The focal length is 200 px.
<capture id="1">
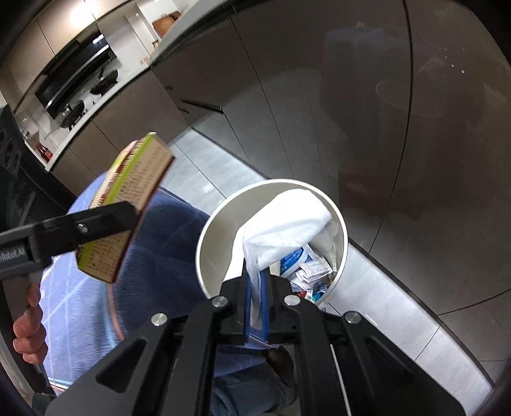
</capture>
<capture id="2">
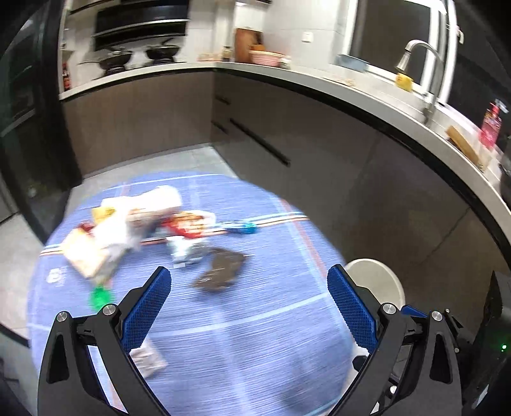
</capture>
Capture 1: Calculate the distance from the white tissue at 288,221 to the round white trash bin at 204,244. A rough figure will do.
188 millimetres
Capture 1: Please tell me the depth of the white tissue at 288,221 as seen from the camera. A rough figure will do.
103 millimetres
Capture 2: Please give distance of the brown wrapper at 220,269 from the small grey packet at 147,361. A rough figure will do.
149 millimetres
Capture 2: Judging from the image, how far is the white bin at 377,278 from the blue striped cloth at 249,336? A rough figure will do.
400 millimetres
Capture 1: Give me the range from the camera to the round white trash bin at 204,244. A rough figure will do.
265 millimetres
